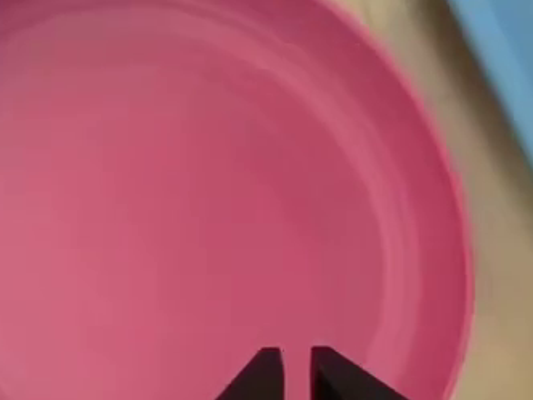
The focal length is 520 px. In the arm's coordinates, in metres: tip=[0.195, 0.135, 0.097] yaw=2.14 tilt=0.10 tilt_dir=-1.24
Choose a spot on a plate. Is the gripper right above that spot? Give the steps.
Plate: at (114, 233)
Where the gripper would land: (309, 224)
Offset right in the image ≈ -0.085 m
Offset up in the image ≈ -0.004 m
Image right, in the arm's axes = (cos(yaw), sin(yaw)) = (cos(2.14), sin(2.14)) = (-0.539, 0.842)
Image up, in the arm's axes = (-sin(yaw), cos(yaw)) = (-0.842, -0.539)
Move = offset right * image right + offset up * image up = -0.085 * (-0.539, 0.842) + (-0.004) * (-0.842, -0.539) = (0.049, -0.069) m
Goal = tip + move = (0.195, 0.135) + (0.049, -0.069) = (0.244, 0.066) m
Length of the move = sqrt(0.049^2 + (-0.069)^2) = 0.085 m
Lined up (within 0.02 m)? 0.085 >= 0.02, so no
